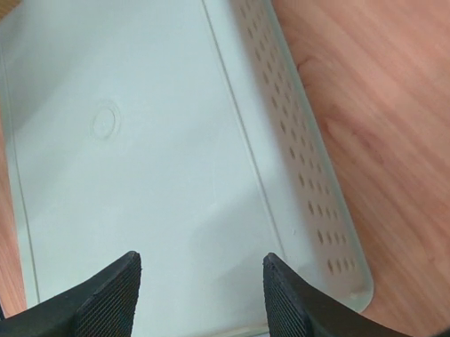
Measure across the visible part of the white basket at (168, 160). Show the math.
Real size ≈ 21.3 cm
Edge pixels: (12, 192), (325, 148)
Size in the image = sqrt((325 - 12)^2 + (192 - 148)^2) = 316 px
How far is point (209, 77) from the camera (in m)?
0.195
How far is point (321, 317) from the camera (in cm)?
8.3
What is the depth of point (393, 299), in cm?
22.0
